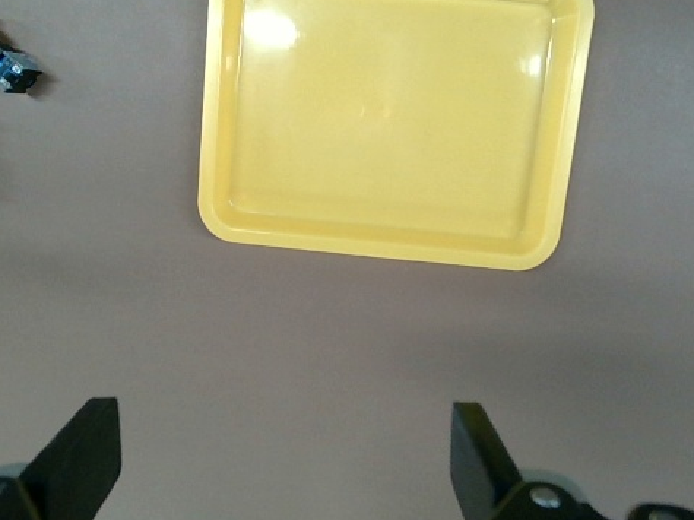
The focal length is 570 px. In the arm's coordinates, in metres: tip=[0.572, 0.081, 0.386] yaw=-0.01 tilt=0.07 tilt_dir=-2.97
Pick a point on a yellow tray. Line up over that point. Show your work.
Yellow tray: pixel (395, 104)
Going straight down, the gripper lands at: (339, 218)
Offset right in the image ≈ 0.054 m
Offset up in the image ≈ 0.108 m
Image right, in the arm's axes = (cos(yaw), sin(yaw)) = (cos(-0.01), sin(-0.01)) = (1.000, -0.010)
Image up, in the arm's axes = (-sin(yaw), cos(yaw)) = (0.010, 1.000)
Move = offset right × image right + offset up × image up = 0.054 × (1.000, -0.010) + 0.108 × (0.010, 1.000) = (0.055, 0.107) m
Goal = tip + move = (0.572, 0.081) + (0.055, 0.107) = (0.627, 0.188) m
Distance to move = √(0.055² + 0.107²) = 0.120 m
Lined up to begin with (within 0.02 m)? 0.120 ≥ 0.02, so no
